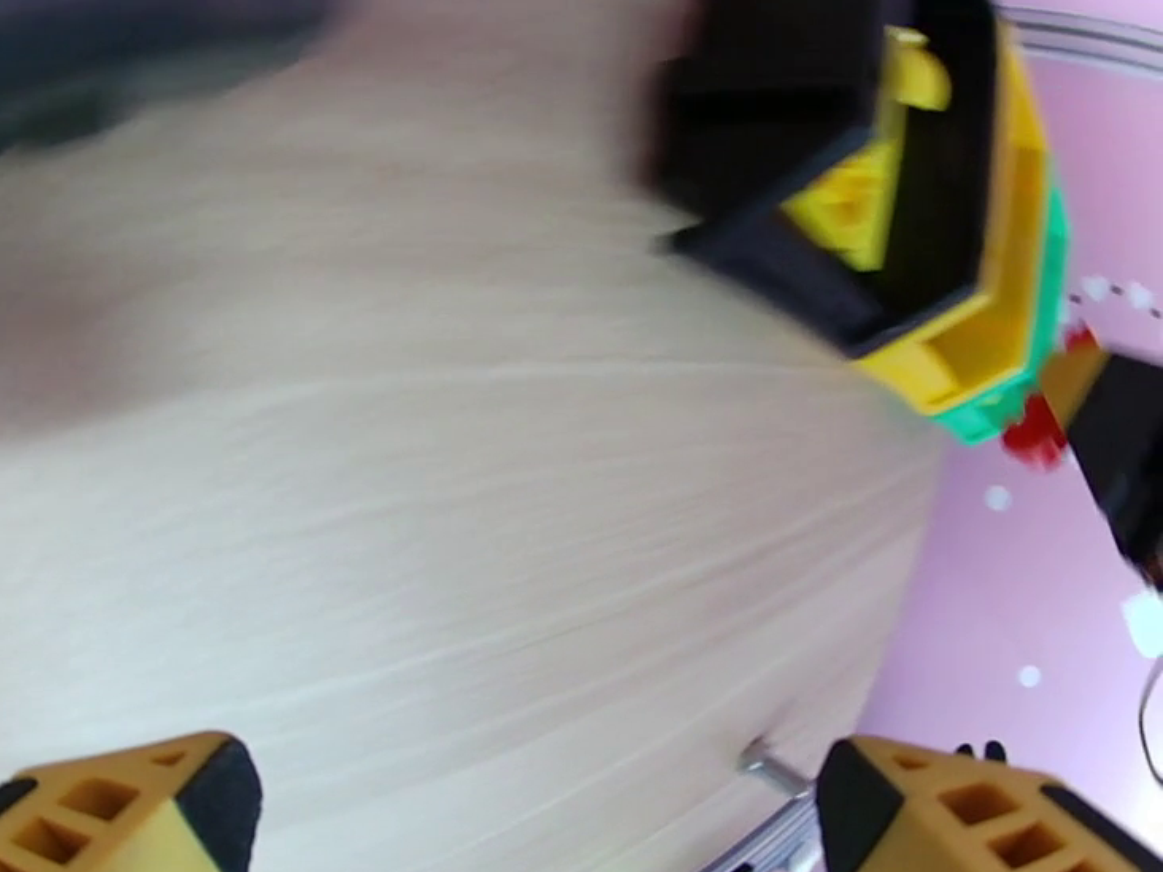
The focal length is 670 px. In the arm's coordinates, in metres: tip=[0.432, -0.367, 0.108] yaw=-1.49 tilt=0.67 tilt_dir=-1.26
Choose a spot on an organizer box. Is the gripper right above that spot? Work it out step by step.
Organizer box: at (51, 37)
Going straight down, the gripper lands at: (308, 547)
Error right in the image ≈ -0.057 m
Error up in the image ≈ 0.128 m
Image right, in the arm's axes = (cos(yaw), sin(yaw)) = (cos(-1.49), sin(-1.49)) = (0.081, -0.997)
Image up, in the arm's axes = (-sin(yaw), cos(yaw)) = (0.997, 0.081)
Move = error right × image right + error up × image up = -0.057 × (0.081, -0.997) + 0.128 × (0.997, 0.081) = (0.123, 0.067) m
Target = tip + move = (0.432, -0.367) + (0.123, 0.067) = (0.555, -0.300) m
Length of the move = √(0.123² + 0.067²) = 0.140 m
Lined up (within 0.02 m)? 0.140 ≥ 0.02, so no
